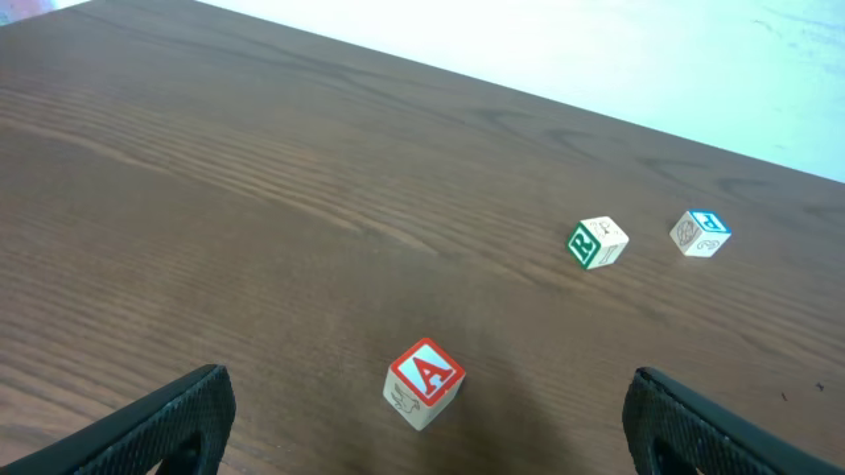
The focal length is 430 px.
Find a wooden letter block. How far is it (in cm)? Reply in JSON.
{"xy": [700, 232], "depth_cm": 36.4}
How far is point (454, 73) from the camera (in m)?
0.581
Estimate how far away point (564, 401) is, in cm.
25.6
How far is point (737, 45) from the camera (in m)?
0.507
